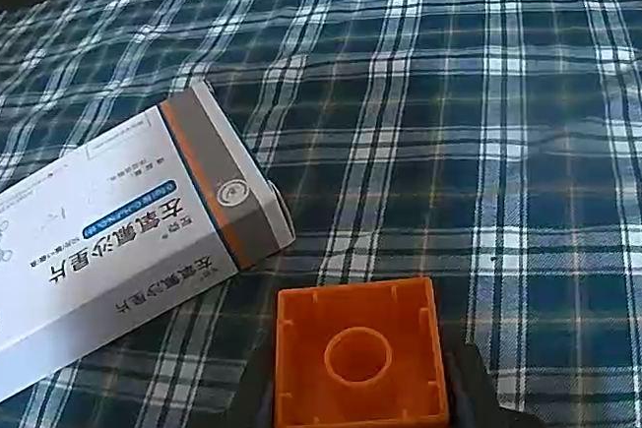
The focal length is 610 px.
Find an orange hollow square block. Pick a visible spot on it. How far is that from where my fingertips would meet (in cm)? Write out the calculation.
Where the fingertips would meet: pixel (374, 376), depth ≈ 12.9 cm
Orange hollow square block: pixel (356, 375), depth ≈ 11.2 cm
Forward = object depth - fingertip depth = 11.2 - 12.9 = -1.7 cm
Right of the fingertips ≈ -0.3 cm
Down from the fingertips ≈ -0.5 cm
Total distance = √(forward² + right² + down²) = √((-1.7)² + (-0.3)² + (-0.5)²) = 1.8 cm
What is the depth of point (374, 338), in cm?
10.9
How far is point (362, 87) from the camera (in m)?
0.199
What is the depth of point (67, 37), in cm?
27.5
